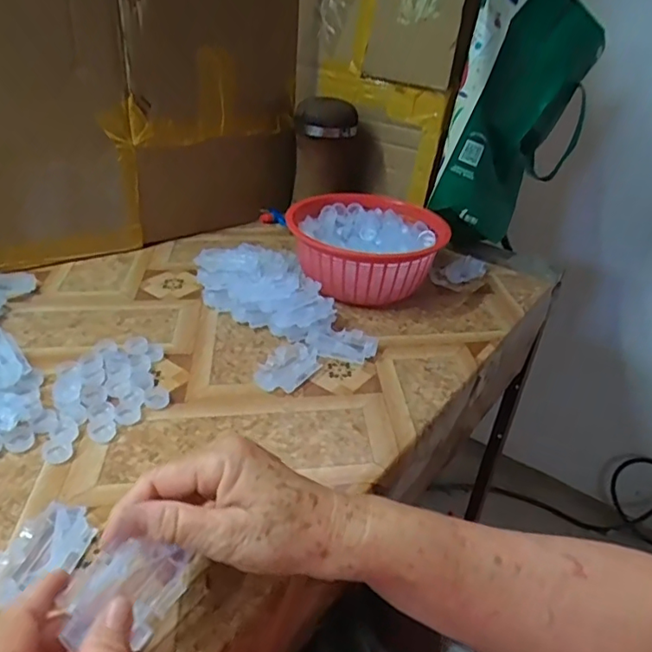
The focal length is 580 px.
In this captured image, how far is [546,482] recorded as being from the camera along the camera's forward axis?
1619 millimetres

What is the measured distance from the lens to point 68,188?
694 millimetres

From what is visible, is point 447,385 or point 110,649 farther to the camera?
point 447,385

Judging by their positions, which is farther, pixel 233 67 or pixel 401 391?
pixel 233 67

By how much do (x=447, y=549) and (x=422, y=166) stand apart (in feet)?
2.366

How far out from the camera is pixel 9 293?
619 millimetres

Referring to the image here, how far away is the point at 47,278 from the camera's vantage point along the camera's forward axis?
26.48 inches

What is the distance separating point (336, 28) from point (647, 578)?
2.697ft

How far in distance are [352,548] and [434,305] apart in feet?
1.491

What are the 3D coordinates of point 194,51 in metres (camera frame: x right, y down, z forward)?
(-0.162, -0.339, 0.718)

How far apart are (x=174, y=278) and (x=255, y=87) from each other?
0.944ft

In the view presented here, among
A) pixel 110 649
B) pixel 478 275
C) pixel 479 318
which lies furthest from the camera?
pixel 478 275

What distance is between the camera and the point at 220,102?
2.549 feet

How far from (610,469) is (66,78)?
1.393 m

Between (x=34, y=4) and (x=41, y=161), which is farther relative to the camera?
(x=41, y=161)

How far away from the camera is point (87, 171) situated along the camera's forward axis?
69.4 cm

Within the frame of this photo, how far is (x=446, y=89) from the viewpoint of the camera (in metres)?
0.864

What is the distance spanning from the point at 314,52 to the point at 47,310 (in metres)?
0.564

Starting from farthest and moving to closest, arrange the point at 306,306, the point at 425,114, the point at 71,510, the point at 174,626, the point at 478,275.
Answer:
the point at 425,114 → the point at 478,275 → the point at 306,306 → the point at 71,510 → the point at 174,626

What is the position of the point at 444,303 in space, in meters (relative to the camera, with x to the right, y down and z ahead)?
(0.149, -0.028, 0.729)

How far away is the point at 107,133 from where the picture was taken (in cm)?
68.5

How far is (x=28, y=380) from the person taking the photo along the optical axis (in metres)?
0.504

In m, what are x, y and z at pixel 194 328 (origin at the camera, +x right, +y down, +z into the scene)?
(-0.138, 0.002, 0.608)
